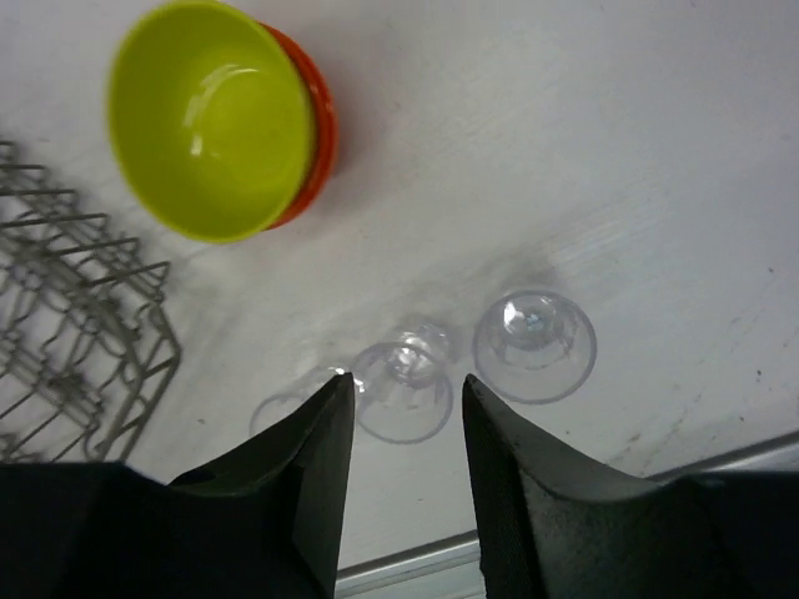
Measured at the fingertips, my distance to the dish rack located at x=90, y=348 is 0.355 meters.
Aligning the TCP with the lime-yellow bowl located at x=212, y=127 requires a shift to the left.
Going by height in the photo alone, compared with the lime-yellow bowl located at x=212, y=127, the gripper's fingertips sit lower.
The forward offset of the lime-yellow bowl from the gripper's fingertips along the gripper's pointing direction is 0.173 meters.
